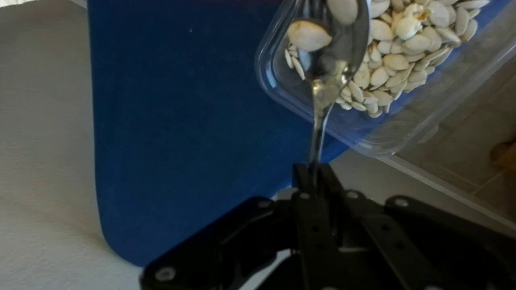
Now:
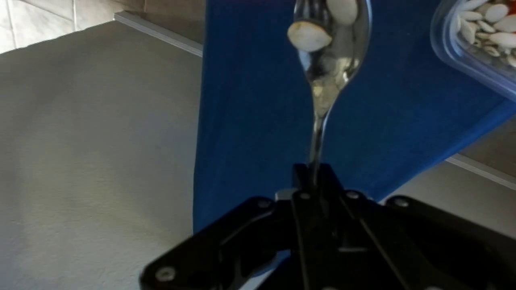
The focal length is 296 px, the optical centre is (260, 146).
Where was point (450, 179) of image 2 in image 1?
[383, 178]
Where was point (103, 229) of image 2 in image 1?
[10, 217]
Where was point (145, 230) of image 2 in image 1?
[57, 219]
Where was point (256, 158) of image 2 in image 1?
[150, 158]
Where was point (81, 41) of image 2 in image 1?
[16, 15]
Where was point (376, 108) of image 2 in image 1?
[248, 122]
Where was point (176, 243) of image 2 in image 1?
[88, 232]
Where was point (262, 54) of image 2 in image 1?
[143, 64]
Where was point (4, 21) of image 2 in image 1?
out of view
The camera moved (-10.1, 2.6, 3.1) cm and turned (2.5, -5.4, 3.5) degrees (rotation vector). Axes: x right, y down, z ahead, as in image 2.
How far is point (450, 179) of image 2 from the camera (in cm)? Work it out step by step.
Match in image 1: (383, 178)
Lens distortion: small
With the camera's turn undone = (383, 178) rotated by (-2.5, 5.4, -3.5) degrees = (420, 184)
Shift in x = 420 − 450 = -30 px
Pixels from centre = 420 − 260 = 160 px
Depth = (focal length × move right − pixels from centre × move ahead) ÷ shift = (296 × (-10.1) − 160 × 3.1) ÷ (-30) = (-2989.6 − 496) ÷ (-30) = -3485.6 ÷ (-30) = 116.2 cm
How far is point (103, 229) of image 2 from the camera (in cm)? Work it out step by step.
Match in image 1: (10, 217)
Lens distortion: small
With the camera's turn undone = (10, 217) rotated by (-2.5, 5.4, -3.5) degrees = (57, 239)
Shift in x = 57 − 103 = -46 px
Pixels from centre = 57 − 260 = -203 px
Depth = (focal length × move right − pixels from centre × move ahead) ÷ shift = (296 × (-10.1) − (-203) × 3.1) ÷ (-46) = (-2989.6 − (-629.3)) ÷ (-46) = -2360.3 ÷ (-46) = 51.3 cm
